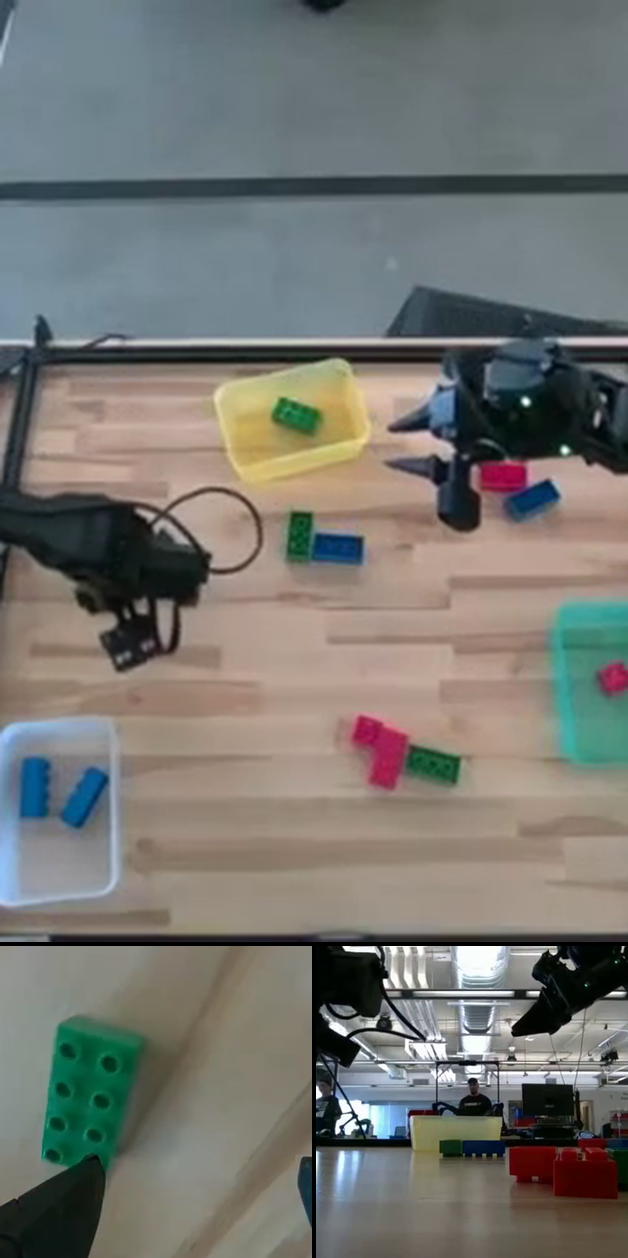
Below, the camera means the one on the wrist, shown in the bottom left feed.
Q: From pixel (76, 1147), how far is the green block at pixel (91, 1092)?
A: Straight-line distance, pixel (76, 1147) to the green block at pixel (91, 1092): 2.6 cm.
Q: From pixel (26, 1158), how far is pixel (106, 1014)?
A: Straight-line distance, pixel (26, 1158) to pixel (106, 1014): 8.6 cm.
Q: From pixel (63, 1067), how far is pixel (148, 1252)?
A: Straight-line distance, pixel (63, 1067) to pixel (148, 1252): 12.1 cm.
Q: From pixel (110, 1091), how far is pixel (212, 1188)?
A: Straight-line distance, pixel (110, 1091) to pixel (212, 1188): 7.5 cm.
